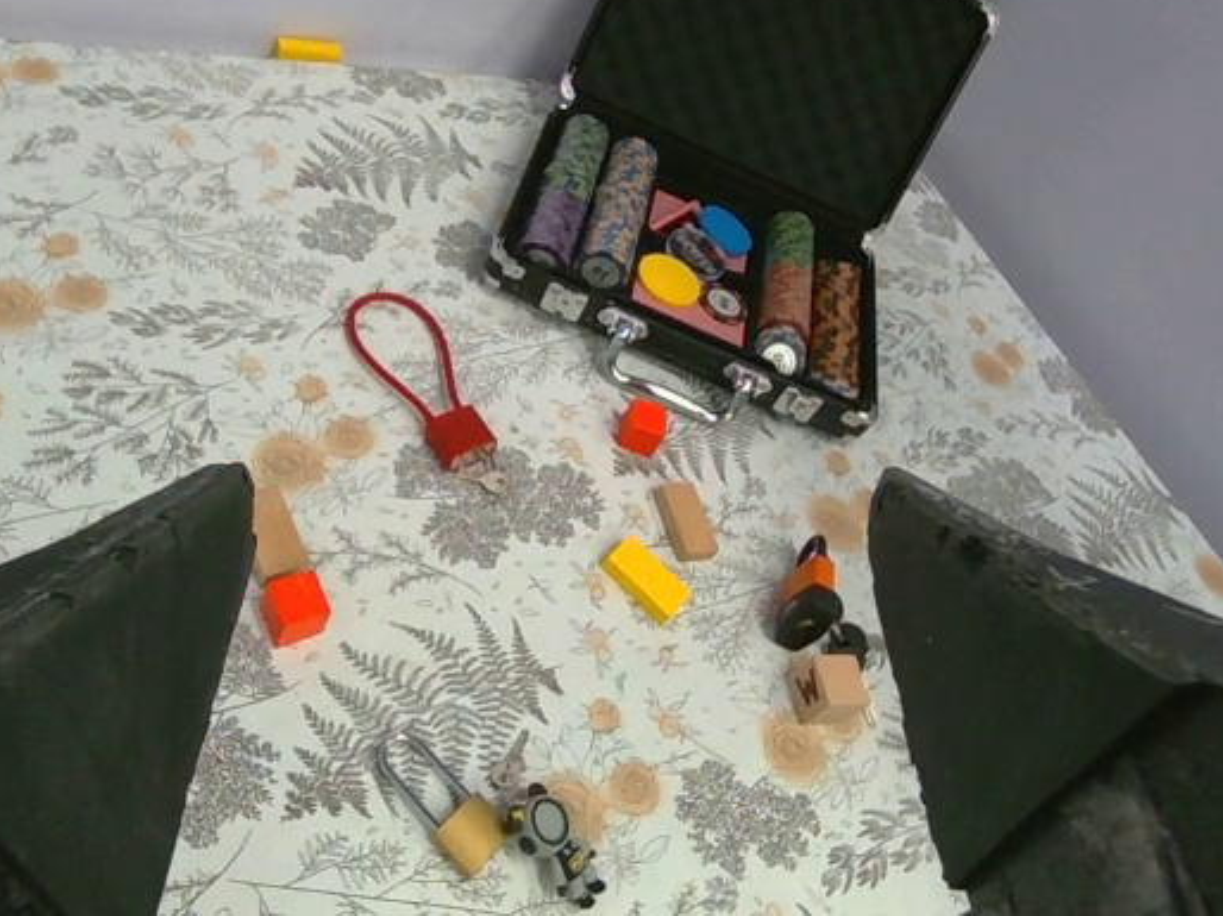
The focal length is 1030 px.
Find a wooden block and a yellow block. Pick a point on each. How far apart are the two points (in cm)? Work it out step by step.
Wooden block: at (686, 524), depth ≈ 63.5 cm
Yellow block: at (643, 576), depth ≈ 59.7 cm
Difference across the image ≈ 3.8 cm
Depth difference = 63.5 − 59.7 = 3.8 cm
Straight-line distance = √(difference across the image² + depth difference²) = √(3.8² + 3.8²) = 5.4 cm
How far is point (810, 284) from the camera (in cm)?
79.1
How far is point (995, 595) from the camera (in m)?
0.103
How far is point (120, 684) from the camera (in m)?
0.105
